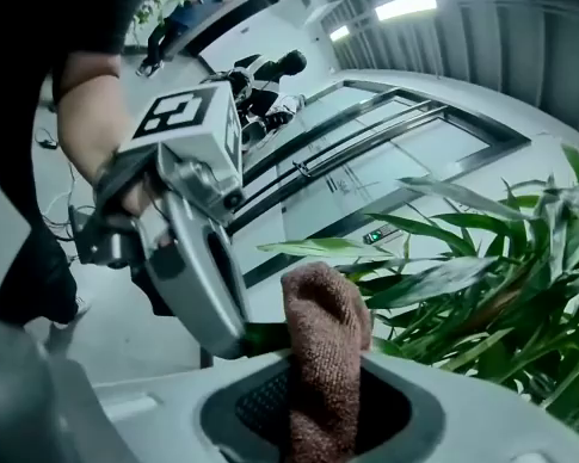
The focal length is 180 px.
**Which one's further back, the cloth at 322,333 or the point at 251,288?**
The point at 251,288.

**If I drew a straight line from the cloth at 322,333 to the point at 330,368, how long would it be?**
1.6 cm.

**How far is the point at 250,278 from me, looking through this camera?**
131.1 cm.

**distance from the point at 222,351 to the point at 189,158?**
12.3 cm.

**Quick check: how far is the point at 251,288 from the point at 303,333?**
124.9 cm.

